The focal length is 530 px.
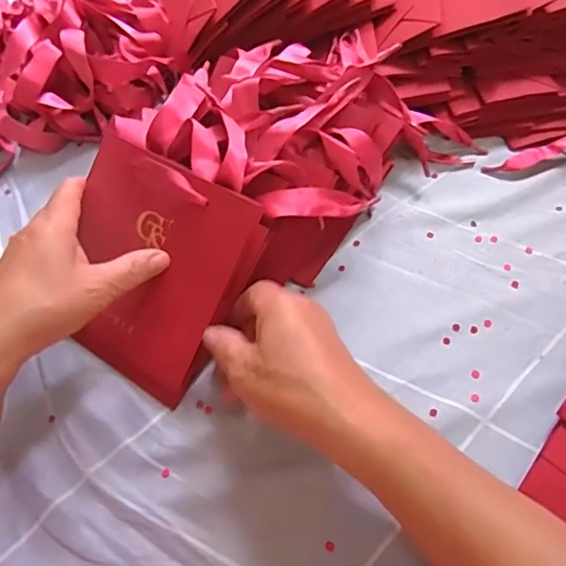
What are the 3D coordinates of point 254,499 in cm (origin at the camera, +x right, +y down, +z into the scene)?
(-1.7, 13.2, 33.6)

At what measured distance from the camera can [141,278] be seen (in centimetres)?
35.3

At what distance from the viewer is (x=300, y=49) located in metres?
0.460

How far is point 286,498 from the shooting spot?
335 millimetres

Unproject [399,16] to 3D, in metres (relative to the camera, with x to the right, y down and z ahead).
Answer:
(0.109, -0.250, 0.482)

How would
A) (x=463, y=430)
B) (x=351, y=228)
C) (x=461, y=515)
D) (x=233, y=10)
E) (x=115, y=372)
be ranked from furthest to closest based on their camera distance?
1. (x=233, y=10)
2. (x=351, y=228)
3. (x=115, y=372)
4. (x=463, y=430)
5. (x=461, y=515)

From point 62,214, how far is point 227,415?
0.550ft

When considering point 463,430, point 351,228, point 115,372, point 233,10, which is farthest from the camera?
point 233,10

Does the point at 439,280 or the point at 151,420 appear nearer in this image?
the point at 151,420

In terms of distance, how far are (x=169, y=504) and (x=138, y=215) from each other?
0.190 meters

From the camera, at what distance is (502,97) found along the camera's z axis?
45.2cm

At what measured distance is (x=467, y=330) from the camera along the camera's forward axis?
385 millimetres

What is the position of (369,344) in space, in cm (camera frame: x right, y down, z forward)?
(6.2, 4.4, 38.5)

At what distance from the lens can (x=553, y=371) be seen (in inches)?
14.33

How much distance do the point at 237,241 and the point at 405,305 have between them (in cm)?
14.0

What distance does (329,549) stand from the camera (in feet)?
1.063

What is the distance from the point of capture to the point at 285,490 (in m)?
0.336

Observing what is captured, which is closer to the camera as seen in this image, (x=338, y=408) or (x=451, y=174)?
(x=338, y=408)

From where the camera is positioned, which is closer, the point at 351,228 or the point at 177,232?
the point at 177,232

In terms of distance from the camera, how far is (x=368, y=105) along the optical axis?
1.327 feet

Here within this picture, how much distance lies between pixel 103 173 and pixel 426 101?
28.2cm

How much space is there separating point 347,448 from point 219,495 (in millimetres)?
112

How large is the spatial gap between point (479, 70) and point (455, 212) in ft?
0.454
